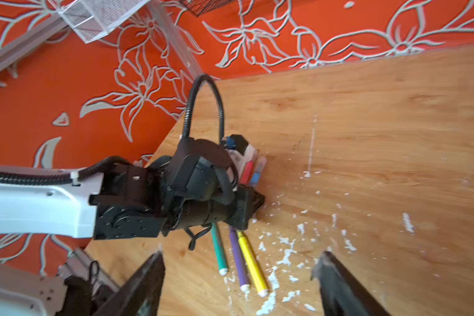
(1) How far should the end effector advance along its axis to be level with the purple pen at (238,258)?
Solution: 191 millimetres
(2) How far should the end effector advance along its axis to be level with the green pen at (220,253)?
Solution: 210 millimetres
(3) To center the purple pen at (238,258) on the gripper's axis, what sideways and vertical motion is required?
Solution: left: 1 millimetre, then down: 262 millimetres
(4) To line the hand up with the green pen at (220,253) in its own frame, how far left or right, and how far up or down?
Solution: left: 37 millimetres and down: 272 millimetres
